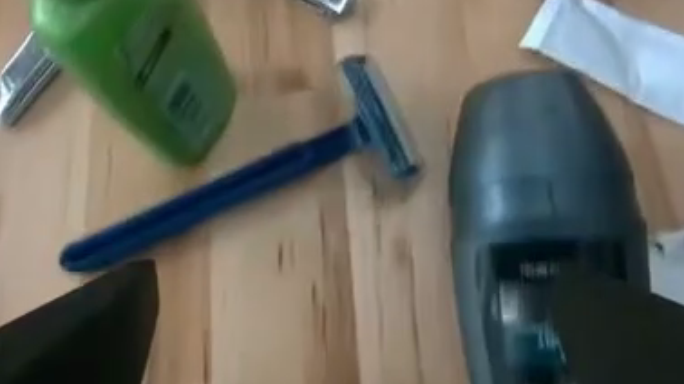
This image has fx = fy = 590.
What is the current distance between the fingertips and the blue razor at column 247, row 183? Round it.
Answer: Looks like 0.08m.
